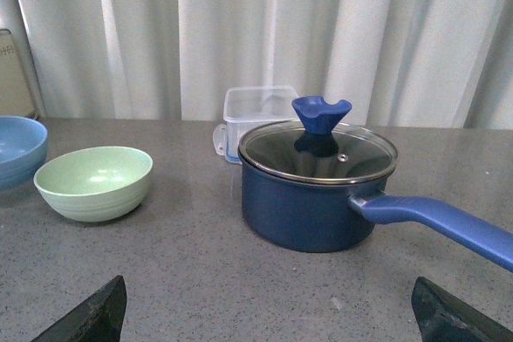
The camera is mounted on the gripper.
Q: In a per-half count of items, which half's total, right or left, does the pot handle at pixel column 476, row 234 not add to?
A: Left
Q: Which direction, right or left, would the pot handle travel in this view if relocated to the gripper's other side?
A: Left
